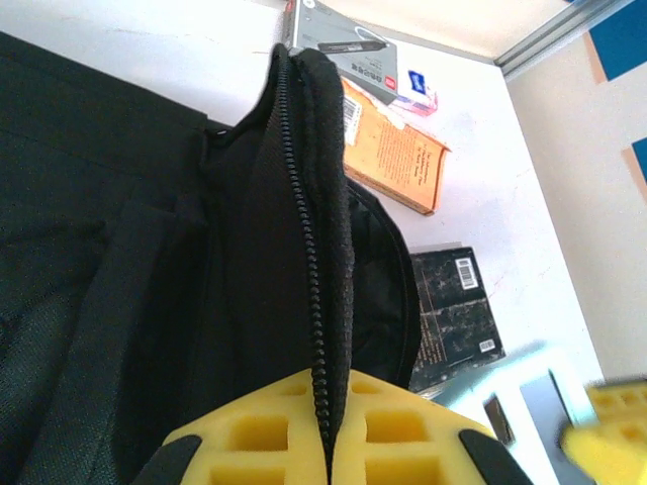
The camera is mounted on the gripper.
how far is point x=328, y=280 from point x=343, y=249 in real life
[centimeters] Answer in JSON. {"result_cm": 0.7}
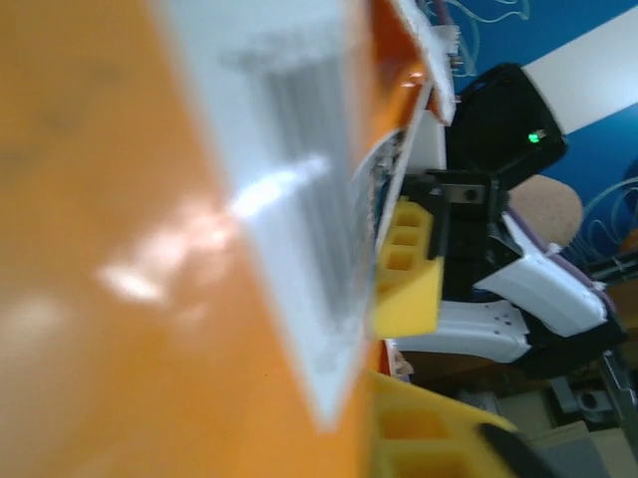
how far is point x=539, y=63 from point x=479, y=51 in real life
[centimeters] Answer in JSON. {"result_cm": 8.8}
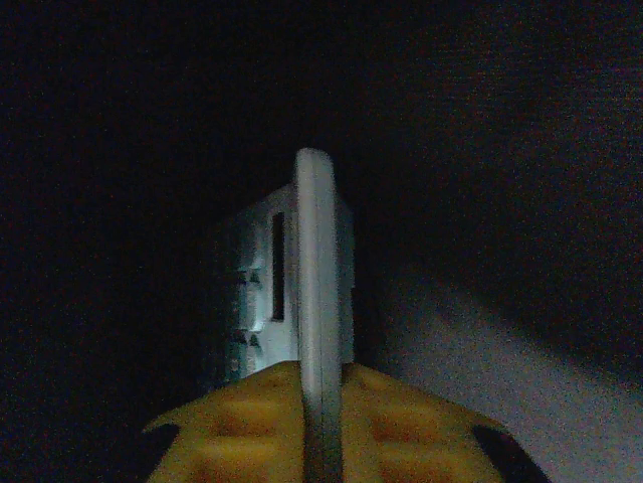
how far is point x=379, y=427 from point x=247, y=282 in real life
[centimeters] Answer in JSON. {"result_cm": 7.3}
